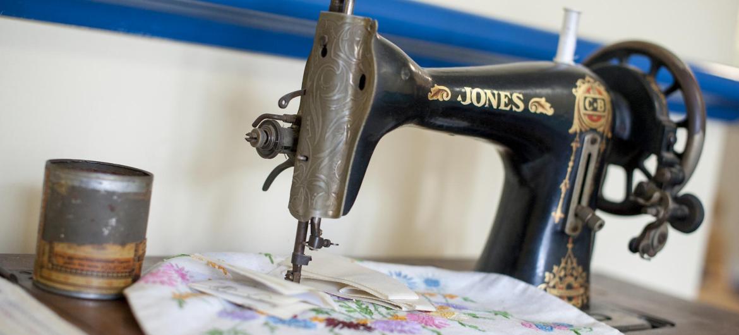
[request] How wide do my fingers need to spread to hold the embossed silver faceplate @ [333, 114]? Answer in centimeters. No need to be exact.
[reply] 4 cm
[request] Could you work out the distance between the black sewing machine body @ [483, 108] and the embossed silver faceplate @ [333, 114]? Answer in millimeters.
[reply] 143 mm
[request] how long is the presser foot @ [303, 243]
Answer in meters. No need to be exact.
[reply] 0.05 m
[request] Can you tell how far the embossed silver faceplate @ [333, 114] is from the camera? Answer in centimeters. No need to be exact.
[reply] 82 cm
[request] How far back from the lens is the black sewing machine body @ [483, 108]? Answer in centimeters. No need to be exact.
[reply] 91 cm
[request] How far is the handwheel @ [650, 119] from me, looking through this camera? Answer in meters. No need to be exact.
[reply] 1.00 m
